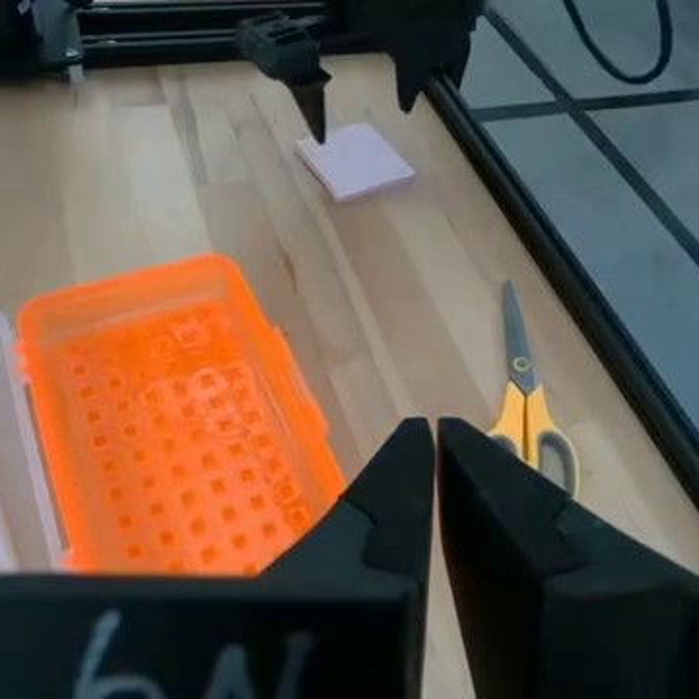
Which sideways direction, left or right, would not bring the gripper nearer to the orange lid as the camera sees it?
right
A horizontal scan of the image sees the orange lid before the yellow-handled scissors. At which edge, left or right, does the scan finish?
right
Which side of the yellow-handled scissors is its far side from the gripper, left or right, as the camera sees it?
right
